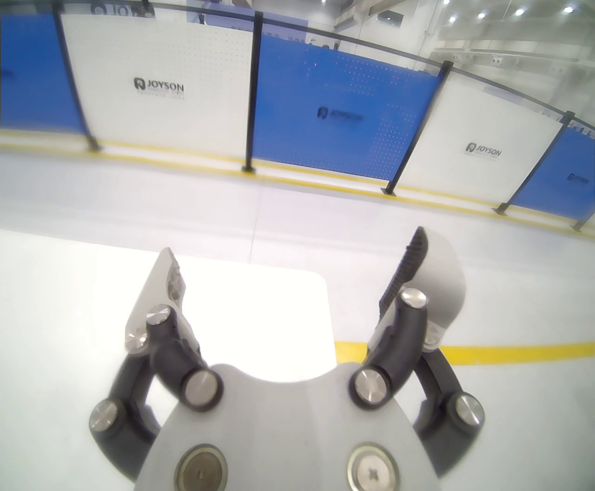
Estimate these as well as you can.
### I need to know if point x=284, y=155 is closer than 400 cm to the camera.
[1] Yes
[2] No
[1] Yes

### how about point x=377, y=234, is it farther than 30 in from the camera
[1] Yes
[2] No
[1] Yes

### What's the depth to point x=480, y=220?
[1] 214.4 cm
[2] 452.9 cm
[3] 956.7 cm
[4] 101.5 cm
[1] 214.4 cm

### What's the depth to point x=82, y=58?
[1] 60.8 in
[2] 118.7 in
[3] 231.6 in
[1] 60.8 in

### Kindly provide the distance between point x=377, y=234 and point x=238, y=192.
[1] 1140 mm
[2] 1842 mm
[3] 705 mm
[1] 1140 mm

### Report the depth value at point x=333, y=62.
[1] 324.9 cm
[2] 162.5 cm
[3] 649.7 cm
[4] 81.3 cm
[2] 162.5 cm

